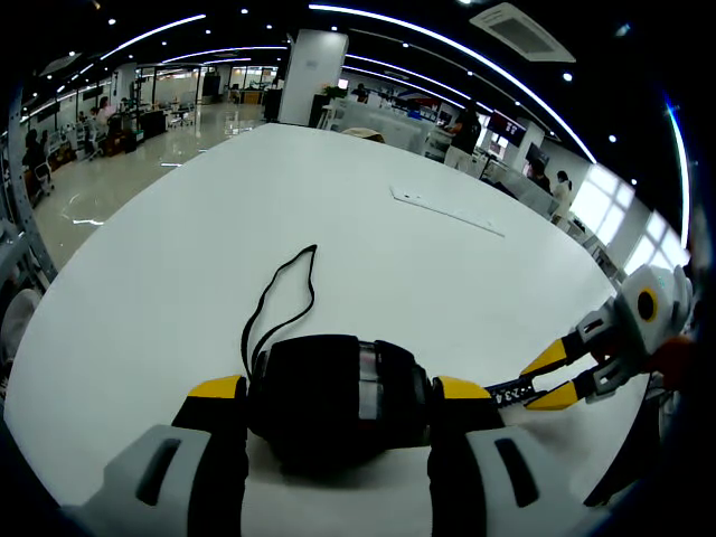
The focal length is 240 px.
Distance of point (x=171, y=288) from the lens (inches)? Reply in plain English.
Point (x=171, y=288) is at a depth of 6.7 in.

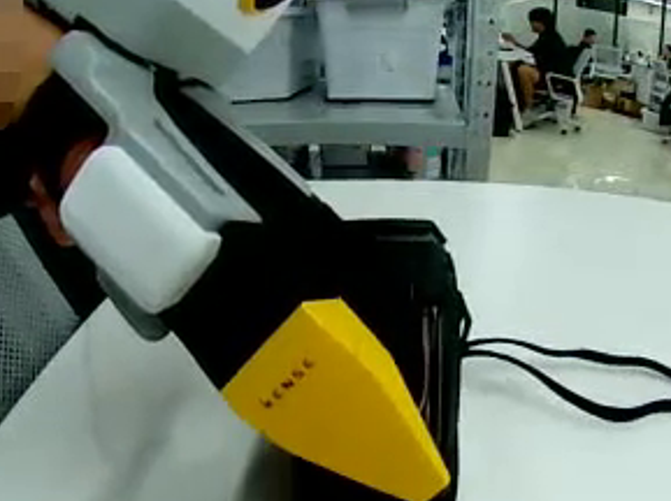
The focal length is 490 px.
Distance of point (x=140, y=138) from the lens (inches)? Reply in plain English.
Point (x=140, y=138) is at a depth of 4.1 in.

